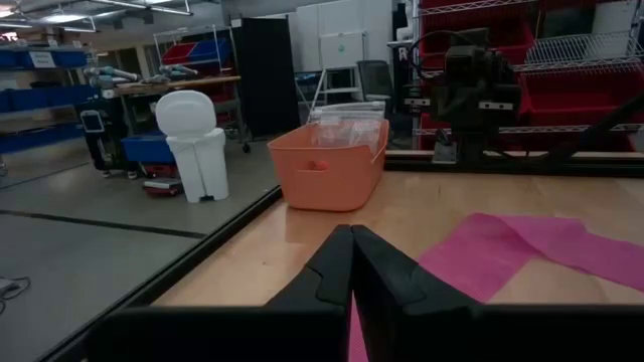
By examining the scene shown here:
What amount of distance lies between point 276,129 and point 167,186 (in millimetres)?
2189

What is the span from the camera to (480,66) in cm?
52.1

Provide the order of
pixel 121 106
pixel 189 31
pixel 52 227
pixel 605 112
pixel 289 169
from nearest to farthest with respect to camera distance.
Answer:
pixel 289 169, pixel 605 112, pixel 52 227, pixel 121 106, pixel 189 31

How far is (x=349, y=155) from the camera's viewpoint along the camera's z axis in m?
0.519

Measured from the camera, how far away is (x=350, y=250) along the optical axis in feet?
0.274

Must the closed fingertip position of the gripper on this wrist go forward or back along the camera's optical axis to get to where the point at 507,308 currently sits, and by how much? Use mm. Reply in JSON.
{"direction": "back", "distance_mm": 74}

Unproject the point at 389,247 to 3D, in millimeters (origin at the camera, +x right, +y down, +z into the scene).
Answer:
(18, 17, 87)

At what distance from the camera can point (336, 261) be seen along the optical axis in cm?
7.7

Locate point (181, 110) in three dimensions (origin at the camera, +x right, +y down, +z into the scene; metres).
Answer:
(-1.075, -0.557, 2.446)

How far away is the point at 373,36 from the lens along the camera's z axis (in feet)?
15.684

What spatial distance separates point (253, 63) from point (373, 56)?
1.783 meters

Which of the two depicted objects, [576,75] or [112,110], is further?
[112,110]

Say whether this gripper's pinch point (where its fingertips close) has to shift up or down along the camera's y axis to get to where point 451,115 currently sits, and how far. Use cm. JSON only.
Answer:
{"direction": "up", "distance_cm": 12.4}

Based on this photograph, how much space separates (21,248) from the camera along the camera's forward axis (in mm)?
2271

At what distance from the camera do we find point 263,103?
4696mm

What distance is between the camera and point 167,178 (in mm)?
3152

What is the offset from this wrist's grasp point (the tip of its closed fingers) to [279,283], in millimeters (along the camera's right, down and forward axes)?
(-65, 102, 288)

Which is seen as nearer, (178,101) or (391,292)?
(391,292)

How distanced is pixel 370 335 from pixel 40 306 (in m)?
2.233

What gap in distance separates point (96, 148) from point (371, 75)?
3.165 m

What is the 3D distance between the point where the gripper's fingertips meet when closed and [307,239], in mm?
390

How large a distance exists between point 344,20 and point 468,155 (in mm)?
4778

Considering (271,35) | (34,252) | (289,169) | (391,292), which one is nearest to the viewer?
(391,292)

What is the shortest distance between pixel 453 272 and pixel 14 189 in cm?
493.6

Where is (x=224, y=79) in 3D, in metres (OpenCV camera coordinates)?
(-1.166, -1.222, 3.814)

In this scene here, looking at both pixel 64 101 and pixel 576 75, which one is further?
pixel 64 101

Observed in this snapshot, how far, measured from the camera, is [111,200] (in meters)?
3.065
